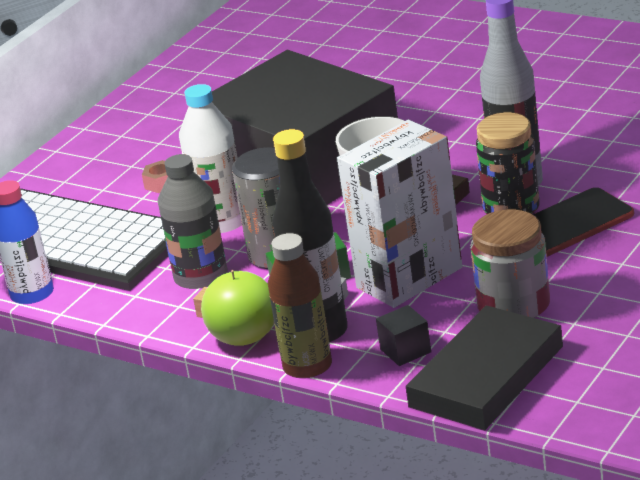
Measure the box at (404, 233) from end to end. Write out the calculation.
Actual size ≈ 17.8 cm
Endpoints: (389, 130), (414, 295)
Apparent size = √((414 − 389)² + (295 − 130)²) = 167 px
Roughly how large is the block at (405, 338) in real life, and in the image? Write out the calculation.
Actual size ≈ 5.3 cm
Endpoints: (394, 311), (414, 359)
Apparent size = √((414 − 394)² + (359 − 311)²) = 52 px
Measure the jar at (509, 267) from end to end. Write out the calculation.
Actual size ≈ 10.6 cm
Endpoints: (504, 210), (514, 312)
Apparent size = √((514 − 504)² + (312 − 210)²) = 102 px
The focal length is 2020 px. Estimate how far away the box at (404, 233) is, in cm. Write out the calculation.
Distance = focal length × actual size ÷ apparent size = 2020 × 17.8 ÷ 167 = 215.3 cm
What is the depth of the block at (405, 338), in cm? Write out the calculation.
Distance = focal length × actual size ÷ apparent size = 2020 × 5.3 ÷ 52 = 205.9 cm
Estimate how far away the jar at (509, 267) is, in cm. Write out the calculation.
Distance = focal length × actual size ÷ apparent size = 2020 × 10.6 ÷ 102 = 209.9 cm
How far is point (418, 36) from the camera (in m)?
2.673
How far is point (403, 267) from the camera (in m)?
2.120
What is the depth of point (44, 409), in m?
2.694
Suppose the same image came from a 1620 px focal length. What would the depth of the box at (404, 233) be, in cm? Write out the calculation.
Distance = focal length × actual size ÷ apparent size = 1620 × 17.8 ÷ 167 = 172.7 cm
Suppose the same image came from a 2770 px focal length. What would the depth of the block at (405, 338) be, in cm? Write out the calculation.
Distance = focal length × actual size ÷ apparent size = 2770 × 5.3 ÷ 52 = 282.3 cm
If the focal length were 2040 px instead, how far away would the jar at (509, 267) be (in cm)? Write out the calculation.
Distance = focal length × actual size ÷ apparent size = 2040 × 10.6 ÷ 102 = 212.0 cm
